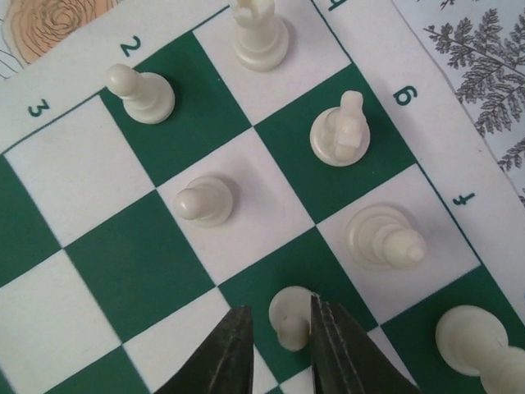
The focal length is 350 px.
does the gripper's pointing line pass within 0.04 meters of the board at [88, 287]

No

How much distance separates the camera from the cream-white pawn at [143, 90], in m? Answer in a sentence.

From the lens, the cream-white pawn at [143, 90] is about 0.100 meters away.

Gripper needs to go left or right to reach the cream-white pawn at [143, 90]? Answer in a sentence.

Relative to my fingers, the cream-white pawn at [143, 90] is on my left.

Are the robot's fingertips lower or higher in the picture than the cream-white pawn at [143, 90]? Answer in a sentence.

In the picture, the robot's fingertips appear lower than the cream-white pawn at [143, 90].

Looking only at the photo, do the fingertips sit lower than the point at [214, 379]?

No.

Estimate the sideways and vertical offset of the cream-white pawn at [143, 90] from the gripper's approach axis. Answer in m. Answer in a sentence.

Aligning the claw with the cream-white pawn at [143, 90] in the gripper's frame takes 0.042 meters to the left and 0.057 meters up.

